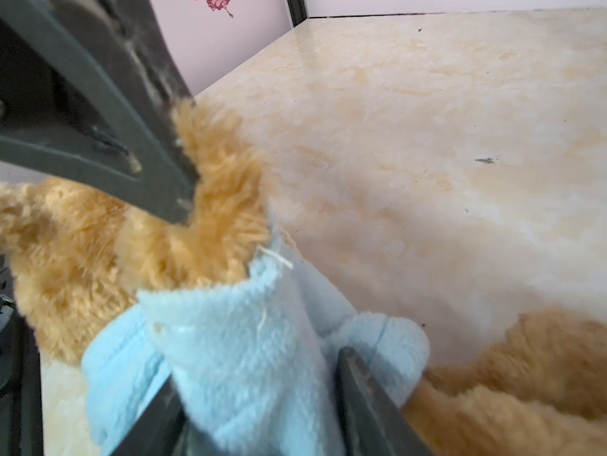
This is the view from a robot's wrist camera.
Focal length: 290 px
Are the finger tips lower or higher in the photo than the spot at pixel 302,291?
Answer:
lower
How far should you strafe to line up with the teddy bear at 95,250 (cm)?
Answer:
7.3cm left
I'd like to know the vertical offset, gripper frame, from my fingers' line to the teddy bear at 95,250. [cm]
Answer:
1.2cm up
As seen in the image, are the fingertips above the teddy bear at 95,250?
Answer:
no
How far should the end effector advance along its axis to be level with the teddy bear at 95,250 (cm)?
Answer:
4.3cm
